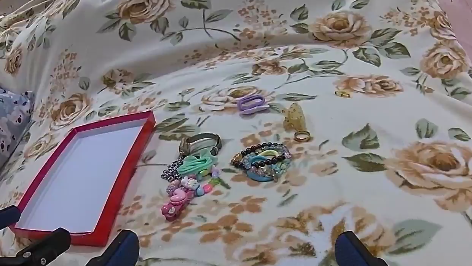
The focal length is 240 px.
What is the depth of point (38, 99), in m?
0.607
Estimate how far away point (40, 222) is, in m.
0.272
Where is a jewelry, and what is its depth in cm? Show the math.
Position in the image: (251, 104)
Endpoints: (237, 107), (265, 100)
Size in the image = sqrt((265 - 237)**2 + (107 - 100)**2) = 29 px
Actual size ~ 4.9 cm
Depth = focal length * actual size / size in the image = 240 * 4.9 / 29 = 40.6 cm
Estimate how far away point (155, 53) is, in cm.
59.7
